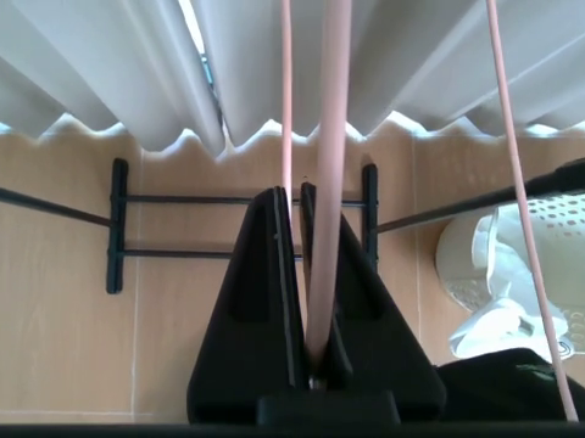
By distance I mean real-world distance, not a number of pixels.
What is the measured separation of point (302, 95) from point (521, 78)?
19.00 inches

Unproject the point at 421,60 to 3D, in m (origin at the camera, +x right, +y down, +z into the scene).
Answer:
(0.235, -0.294, 0.758)

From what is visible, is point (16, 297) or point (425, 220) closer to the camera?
point (425, 220)

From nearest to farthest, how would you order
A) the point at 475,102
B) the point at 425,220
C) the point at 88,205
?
the point at 425,220 < the point at 475,102 < the point at 88,205

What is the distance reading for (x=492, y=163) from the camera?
1295 millimetres

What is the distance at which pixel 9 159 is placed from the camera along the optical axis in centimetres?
118.2

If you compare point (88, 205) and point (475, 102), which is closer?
point (475, 102)

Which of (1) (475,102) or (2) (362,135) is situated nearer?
(1) (475,102)

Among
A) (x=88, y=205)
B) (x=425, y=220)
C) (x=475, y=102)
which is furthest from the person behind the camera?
(x=88, y=205)

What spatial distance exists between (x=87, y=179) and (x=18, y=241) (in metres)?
0.274

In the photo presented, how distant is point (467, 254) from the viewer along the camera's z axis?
0.985 m

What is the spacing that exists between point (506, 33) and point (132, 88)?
708 millimetres

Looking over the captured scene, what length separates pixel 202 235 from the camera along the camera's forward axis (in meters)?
1.200

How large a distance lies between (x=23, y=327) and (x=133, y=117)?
2.359 feet

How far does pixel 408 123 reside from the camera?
50.76 inches

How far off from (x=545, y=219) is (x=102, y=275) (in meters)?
1.285

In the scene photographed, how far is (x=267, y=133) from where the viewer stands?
126.7 cm

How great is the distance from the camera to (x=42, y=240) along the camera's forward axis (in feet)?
3.777

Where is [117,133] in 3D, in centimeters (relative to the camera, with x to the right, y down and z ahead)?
(-54.5, -26.9, 121.1)

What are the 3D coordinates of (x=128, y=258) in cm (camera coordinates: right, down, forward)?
(-49.3, 11.9, 117.0)

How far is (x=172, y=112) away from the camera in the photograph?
3.253ft

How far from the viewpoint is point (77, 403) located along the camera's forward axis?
1.090 m

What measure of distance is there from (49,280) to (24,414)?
0.378m
